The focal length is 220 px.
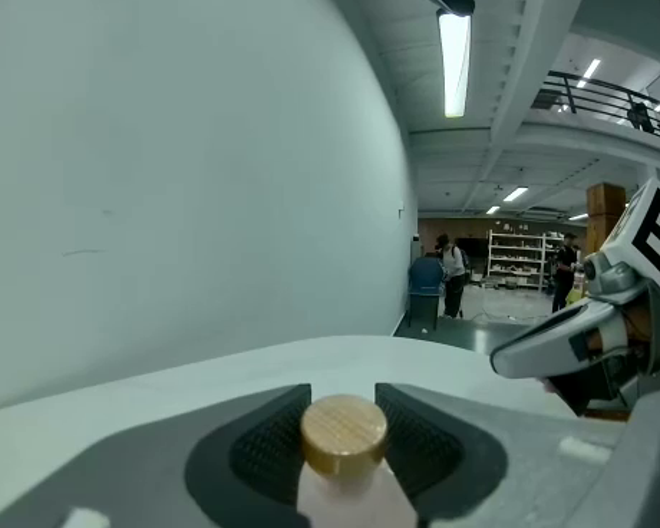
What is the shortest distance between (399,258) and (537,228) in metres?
4.136

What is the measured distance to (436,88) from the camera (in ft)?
5.217

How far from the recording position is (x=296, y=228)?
56.8 cm

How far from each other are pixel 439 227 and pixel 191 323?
177.74 inches

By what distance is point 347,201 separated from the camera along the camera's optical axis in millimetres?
862

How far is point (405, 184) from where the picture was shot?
2148 millimetres

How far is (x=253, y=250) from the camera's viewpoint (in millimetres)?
439

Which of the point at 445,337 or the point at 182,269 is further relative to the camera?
the point at 445,337

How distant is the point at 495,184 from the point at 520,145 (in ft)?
4.436

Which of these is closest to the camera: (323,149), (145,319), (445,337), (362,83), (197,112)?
(145,319)

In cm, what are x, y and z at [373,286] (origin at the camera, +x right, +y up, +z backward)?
(25.1, -12.7, -122.0)

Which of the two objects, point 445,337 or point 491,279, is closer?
point 445,337

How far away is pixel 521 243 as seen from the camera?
372.7cm

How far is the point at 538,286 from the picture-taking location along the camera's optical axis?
369.6 cm

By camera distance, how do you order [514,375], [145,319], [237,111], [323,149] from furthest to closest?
[323,149] → [237,111] → [145,319] → [514,375]

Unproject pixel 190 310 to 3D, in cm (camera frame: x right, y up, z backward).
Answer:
(-22.6, -7.2, -31.3)

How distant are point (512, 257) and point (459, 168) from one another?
96.34 inches

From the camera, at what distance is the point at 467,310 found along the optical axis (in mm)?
3005

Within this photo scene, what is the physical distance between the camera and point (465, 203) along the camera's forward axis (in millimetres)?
3575

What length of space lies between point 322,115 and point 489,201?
433.5 centimetres

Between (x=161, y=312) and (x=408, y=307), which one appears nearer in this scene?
(x=161, y=312)

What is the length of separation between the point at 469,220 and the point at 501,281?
1.594 metres

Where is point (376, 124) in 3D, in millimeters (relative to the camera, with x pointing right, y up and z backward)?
(277, 868, -1204)
